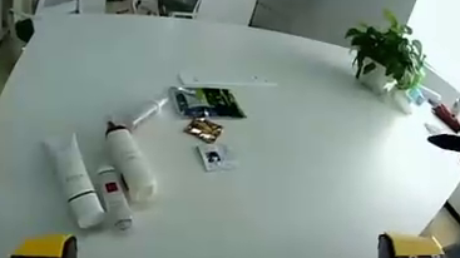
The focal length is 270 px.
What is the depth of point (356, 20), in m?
2.561
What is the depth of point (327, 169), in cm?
51.9
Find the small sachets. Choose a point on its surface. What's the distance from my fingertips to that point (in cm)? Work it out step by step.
Where the fingertips would meet: at (225, 221), depth ≈ 12.4 cm
Small sachets: at (206, 132), depth ≈ 51.0 cm
Ahead = object depth − fingertip depth = 51.0 − 12.4 = 38.6 cm
Right of the fingertips ≈ -4.5 cm
Down from the fingertips ≈ -2.5 cm
Straight-line distance = √(ahead² + right² + down²) = √(38.6² + (-4.5)² + (-2.5)²) = 38.9 cm
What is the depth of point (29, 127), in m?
0.381
